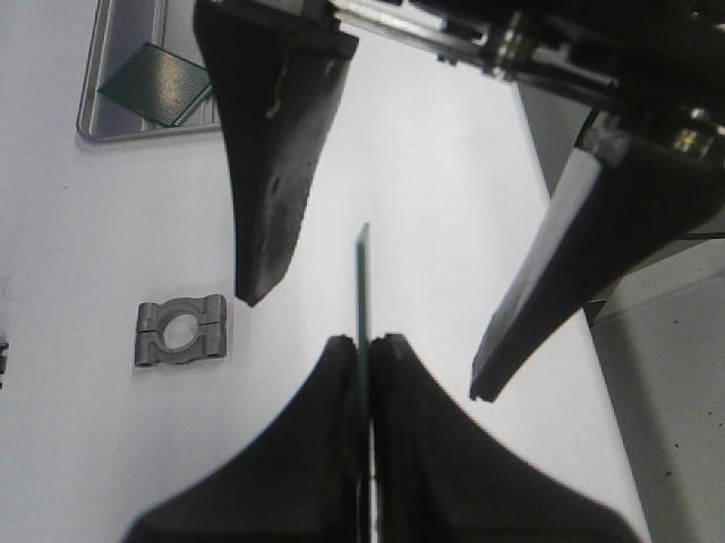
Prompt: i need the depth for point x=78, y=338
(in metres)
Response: 0.350

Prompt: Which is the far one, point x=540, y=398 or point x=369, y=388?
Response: point x=540, y=398

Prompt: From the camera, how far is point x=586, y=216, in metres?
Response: 0.114

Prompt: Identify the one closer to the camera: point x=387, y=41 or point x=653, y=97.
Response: point x=653, y=97

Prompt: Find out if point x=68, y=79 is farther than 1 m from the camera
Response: no

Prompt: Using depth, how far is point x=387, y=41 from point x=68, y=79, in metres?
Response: 0.252

